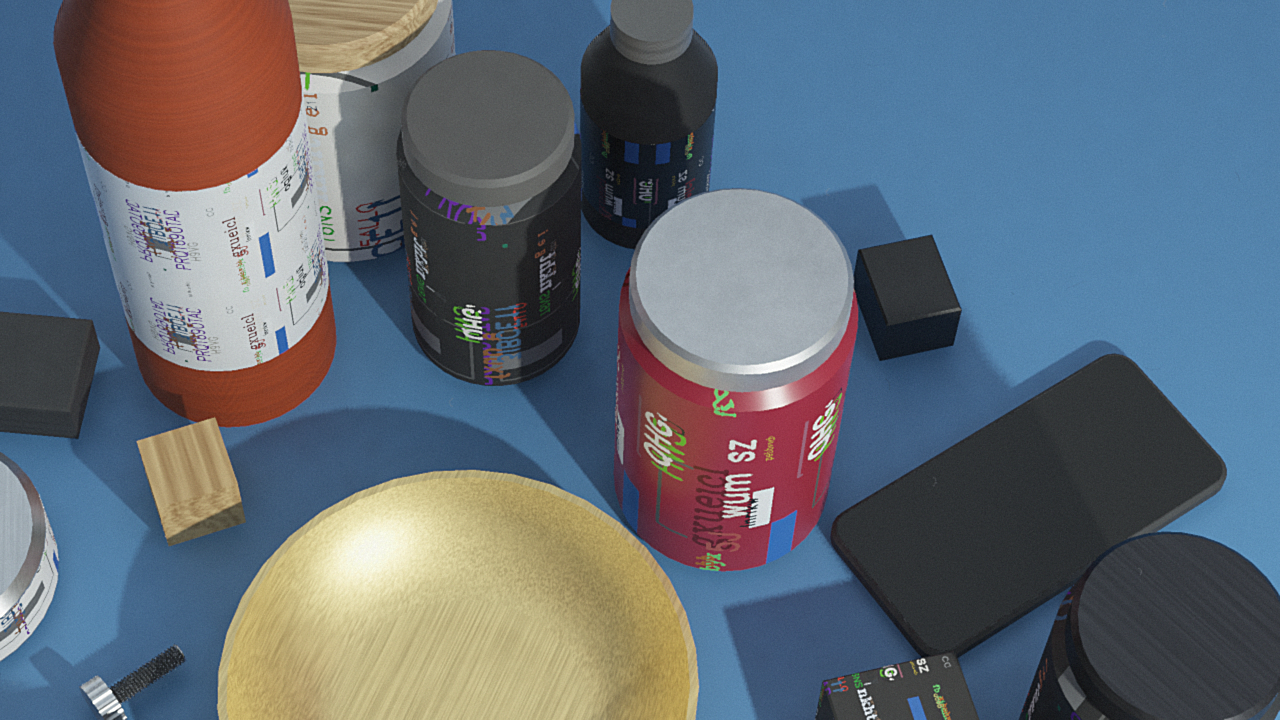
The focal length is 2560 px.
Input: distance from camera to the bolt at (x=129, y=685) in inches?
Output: 34.9 inches
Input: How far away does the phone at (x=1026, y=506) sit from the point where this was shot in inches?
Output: 36.9 inches
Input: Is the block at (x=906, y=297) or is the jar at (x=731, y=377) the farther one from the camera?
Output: The block
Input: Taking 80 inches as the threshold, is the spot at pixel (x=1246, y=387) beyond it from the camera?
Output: No
